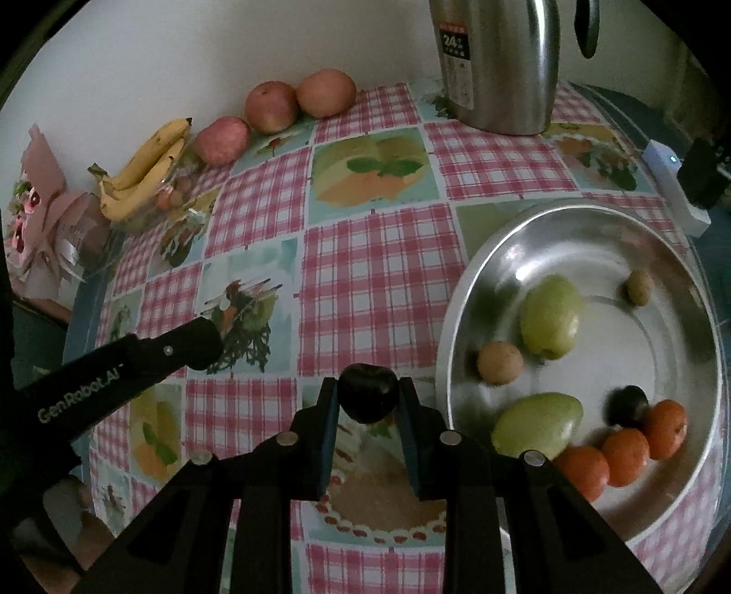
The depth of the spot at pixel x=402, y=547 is 130mm.
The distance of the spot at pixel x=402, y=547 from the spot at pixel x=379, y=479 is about 52mm.
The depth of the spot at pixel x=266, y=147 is 307mm.
